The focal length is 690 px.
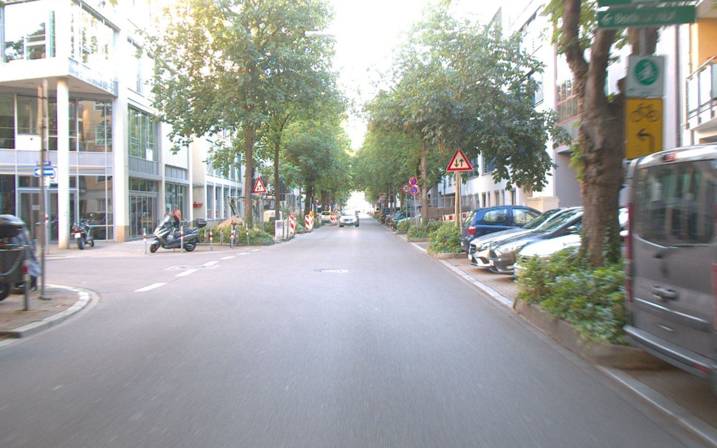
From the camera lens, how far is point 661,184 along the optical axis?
5621mm

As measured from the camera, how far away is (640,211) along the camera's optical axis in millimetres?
6177

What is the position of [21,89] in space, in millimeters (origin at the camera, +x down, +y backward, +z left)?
(-5593, -30394, 14689)

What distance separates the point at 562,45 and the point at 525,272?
3153mm

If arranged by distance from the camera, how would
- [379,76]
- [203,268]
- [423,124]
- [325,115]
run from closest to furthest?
[203,268] < [423,124] < [379,76] < [325,115]

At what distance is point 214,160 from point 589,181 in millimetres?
36430

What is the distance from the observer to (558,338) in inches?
328

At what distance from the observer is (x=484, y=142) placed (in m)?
21.0

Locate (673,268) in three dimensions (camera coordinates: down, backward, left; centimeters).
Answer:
(33, -539, -248)

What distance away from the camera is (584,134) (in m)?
9.22

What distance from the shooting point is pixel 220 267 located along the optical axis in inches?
706

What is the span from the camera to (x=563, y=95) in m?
31.3

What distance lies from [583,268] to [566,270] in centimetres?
49

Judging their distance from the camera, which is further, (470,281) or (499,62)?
(499,62)

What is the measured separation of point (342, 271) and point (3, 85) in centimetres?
2065

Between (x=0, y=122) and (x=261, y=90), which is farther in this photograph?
(x=0, y=122)

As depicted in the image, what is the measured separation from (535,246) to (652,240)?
250 inches

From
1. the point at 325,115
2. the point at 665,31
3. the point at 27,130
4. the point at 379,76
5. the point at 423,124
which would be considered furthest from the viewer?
the point at 325,115

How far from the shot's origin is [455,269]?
1777 centimetres

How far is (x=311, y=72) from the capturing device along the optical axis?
97.8 feet

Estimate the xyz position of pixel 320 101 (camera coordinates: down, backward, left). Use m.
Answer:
(-5.60, -33.00, 1.80)

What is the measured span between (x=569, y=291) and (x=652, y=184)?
10.3ft
